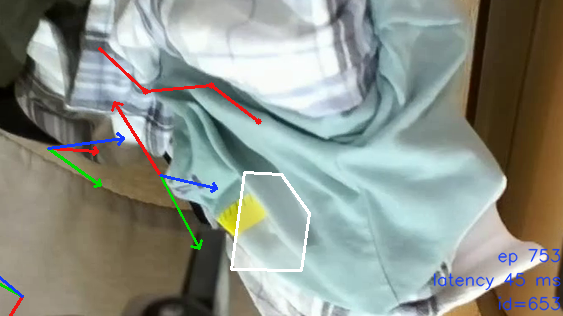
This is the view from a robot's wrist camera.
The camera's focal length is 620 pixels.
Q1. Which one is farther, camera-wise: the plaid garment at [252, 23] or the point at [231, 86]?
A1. point at [231, 86]

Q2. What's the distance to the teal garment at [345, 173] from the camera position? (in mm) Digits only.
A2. 269

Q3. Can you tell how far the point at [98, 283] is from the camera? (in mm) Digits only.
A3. 459

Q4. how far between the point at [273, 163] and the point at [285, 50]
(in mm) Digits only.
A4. 69

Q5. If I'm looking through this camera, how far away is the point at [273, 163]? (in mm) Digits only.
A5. 297

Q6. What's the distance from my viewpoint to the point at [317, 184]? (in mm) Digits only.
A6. 289

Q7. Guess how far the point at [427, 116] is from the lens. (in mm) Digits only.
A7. 271

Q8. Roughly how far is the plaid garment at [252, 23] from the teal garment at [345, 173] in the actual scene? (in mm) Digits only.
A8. 75

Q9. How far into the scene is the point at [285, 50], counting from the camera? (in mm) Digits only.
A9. 244

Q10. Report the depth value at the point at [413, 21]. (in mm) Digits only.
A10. 270

